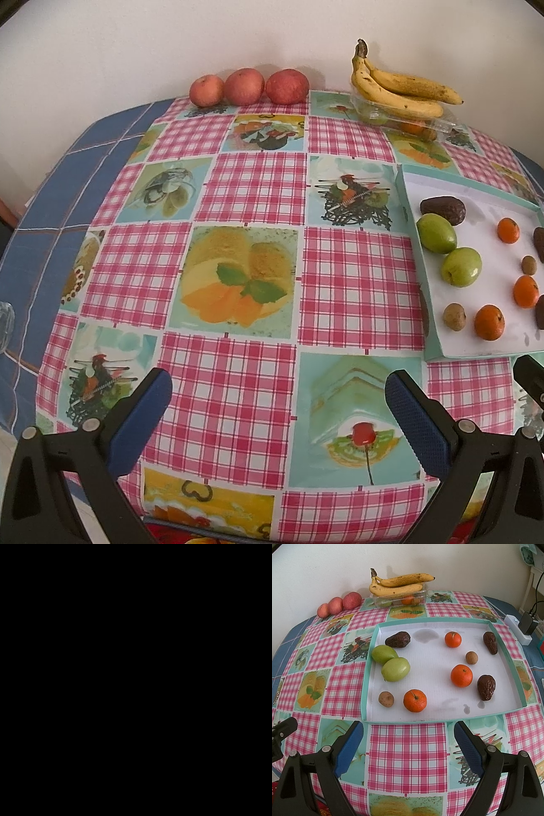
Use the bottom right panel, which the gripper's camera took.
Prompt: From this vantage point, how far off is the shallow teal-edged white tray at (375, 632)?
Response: 28.1 centimetres

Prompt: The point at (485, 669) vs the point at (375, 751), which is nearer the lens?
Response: the point at (375, 751)

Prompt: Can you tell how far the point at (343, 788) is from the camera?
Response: 14.1 centimetres

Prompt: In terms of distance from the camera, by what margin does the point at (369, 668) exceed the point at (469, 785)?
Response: 10.9 centimetres

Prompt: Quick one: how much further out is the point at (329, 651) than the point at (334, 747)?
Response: 25.2 centimetres

